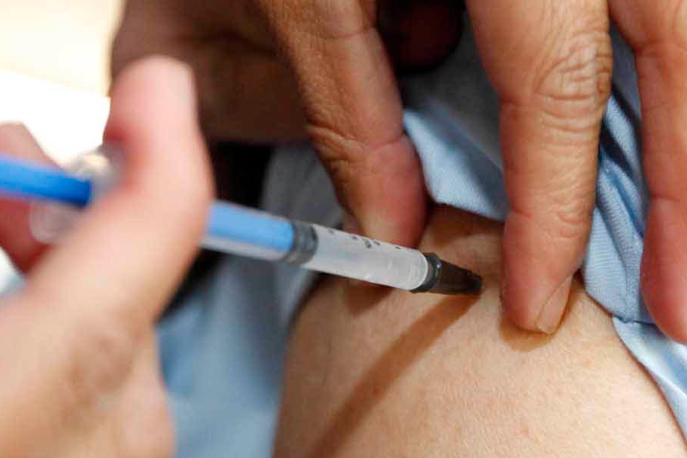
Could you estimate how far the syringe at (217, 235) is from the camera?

That's 0.275m.

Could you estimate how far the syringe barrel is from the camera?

That's 0.311m.

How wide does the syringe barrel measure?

Probably around 0.008m.

